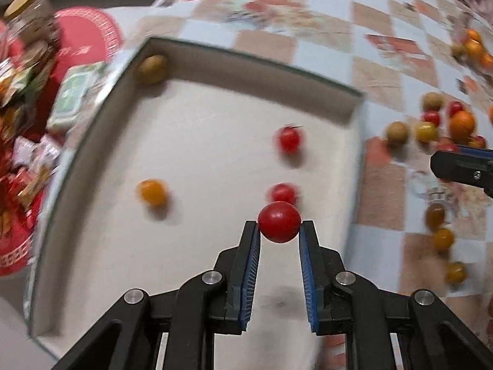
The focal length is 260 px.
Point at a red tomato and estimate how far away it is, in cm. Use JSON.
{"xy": [278, 219], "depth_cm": 11.5}
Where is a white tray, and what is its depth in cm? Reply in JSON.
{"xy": [202, 132], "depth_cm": 20.7}
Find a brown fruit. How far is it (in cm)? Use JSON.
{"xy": [396, 134], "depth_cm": 22.0}
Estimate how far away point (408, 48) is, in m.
0.302
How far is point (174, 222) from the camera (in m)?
0.175
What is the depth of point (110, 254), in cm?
15.6
